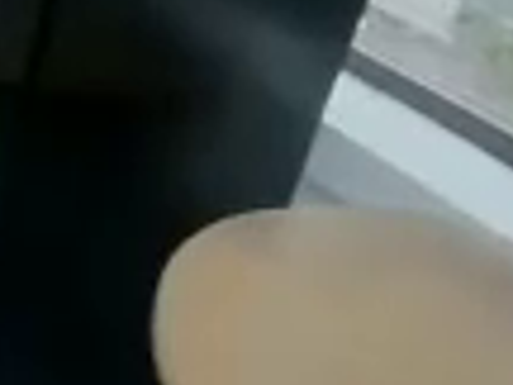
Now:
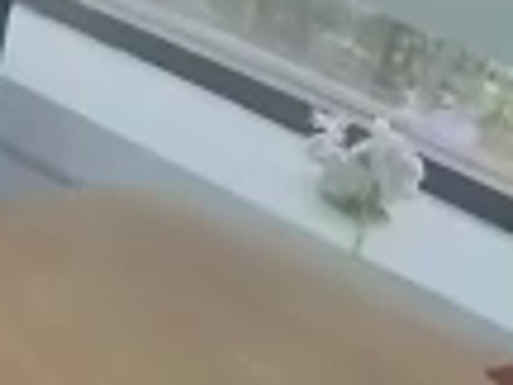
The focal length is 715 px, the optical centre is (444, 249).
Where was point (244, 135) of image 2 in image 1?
[498, 183]
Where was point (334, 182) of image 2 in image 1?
out of view
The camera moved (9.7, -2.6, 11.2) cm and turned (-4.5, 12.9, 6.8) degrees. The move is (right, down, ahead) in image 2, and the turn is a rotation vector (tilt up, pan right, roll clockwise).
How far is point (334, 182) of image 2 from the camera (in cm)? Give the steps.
In image 1: out of view, so can't triangulate
Estimated depth ≈ 92.0 cm
